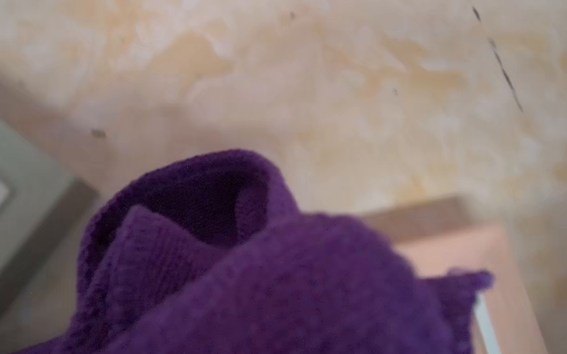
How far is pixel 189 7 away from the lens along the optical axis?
149mm

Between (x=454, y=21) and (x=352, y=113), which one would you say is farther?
(x=454, y=21)

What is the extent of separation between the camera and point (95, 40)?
0.441 feet

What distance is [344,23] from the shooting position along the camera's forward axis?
0.539 ft

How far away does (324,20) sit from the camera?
162mm

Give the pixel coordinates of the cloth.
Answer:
[239,331]

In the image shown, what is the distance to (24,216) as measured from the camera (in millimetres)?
96

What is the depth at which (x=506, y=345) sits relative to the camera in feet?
0.436

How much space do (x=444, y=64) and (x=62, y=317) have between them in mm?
205

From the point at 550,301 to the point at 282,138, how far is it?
0.139 metres

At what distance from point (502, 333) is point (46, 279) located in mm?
185

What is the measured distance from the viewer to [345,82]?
0.510 ft

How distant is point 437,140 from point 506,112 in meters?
0.044

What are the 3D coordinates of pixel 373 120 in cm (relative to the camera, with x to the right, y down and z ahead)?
(4.1, -2.4, 15.3)

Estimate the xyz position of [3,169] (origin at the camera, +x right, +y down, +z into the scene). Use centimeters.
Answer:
(-9.8, -0.2, 9.9)

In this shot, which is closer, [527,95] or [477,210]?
[477,210]

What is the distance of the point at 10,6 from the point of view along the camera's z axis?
13.0 cm

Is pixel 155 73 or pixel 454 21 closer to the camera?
pixel 155 73
